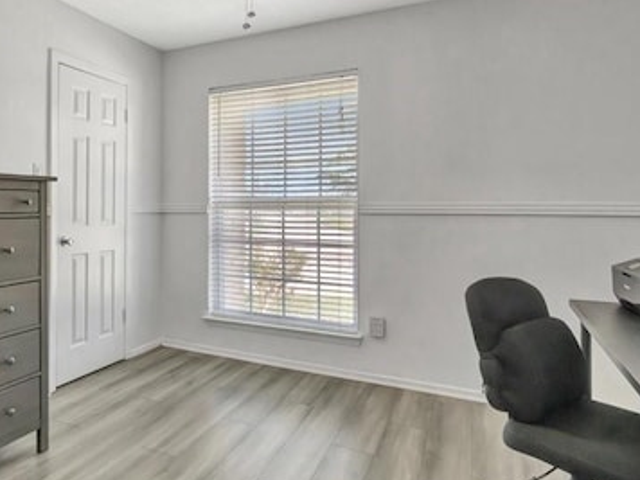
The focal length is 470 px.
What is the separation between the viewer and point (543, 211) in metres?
2.93

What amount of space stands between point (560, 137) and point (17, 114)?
313cm

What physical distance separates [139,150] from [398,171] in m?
1.96

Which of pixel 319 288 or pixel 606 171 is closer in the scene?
pixel 606 171

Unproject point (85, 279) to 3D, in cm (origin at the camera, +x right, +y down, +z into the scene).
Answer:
(-162, 27, 300)

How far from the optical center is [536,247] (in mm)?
2972

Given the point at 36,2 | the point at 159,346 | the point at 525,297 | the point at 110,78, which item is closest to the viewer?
the point at 525,297

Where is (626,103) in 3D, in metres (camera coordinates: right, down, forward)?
(1.59, -0.75, 2.78)

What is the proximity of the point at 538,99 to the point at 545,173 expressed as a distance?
0.43 m

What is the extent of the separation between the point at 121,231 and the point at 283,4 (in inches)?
77.0

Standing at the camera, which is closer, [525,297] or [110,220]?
[525,297]

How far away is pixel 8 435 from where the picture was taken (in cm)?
192

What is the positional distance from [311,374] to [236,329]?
2.21ft

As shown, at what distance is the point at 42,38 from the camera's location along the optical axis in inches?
100

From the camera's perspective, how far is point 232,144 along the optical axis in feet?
11.7

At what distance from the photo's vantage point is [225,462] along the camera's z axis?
86.0 inches

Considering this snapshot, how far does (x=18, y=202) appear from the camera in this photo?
6.26 feet

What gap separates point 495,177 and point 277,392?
74.1 inches

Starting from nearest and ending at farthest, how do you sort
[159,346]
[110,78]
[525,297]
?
[525,297], [110,78], [159,346]

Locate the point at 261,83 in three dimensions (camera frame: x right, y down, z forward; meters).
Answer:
(-0.46, -1.18, 3.41)

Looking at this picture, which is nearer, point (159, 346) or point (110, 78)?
point (110, 78)

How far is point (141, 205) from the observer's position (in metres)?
3.53

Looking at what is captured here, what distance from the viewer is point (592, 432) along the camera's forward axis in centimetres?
169
